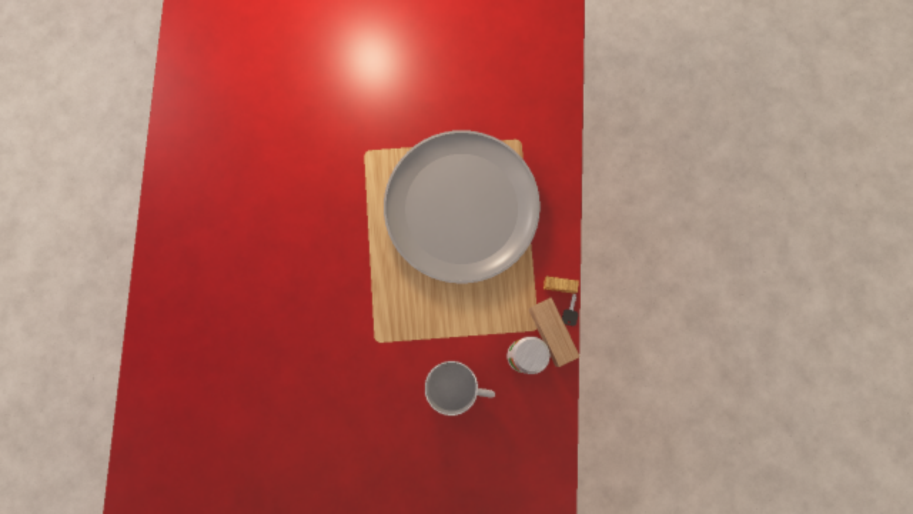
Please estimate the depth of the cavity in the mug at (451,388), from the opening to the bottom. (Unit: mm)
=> approx. 73 mm
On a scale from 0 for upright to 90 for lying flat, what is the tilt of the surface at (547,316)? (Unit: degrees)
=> approx. 89 degrees
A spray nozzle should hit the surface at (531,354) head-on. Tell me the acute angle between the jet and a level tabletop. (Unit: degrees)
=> approx. 90 degrees
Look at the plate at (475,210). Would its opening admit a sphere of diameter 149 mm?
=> yep
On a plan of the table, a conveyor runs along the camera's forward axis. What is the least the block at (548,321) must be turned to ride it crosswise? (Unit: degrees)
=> approx. 65 degrees
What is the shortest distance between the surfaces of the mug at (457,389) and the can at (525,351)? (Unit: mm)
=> approx. 48 mm
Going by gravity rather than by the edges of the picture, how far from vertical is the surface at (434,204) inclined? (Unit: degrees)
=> approx. 90 degrees
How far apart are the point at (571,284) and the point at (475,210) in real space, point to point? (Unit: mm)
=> approx. 200 mm
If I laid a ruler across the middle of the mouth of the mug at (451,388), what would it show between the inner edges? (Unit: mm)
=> approx. 76 mm
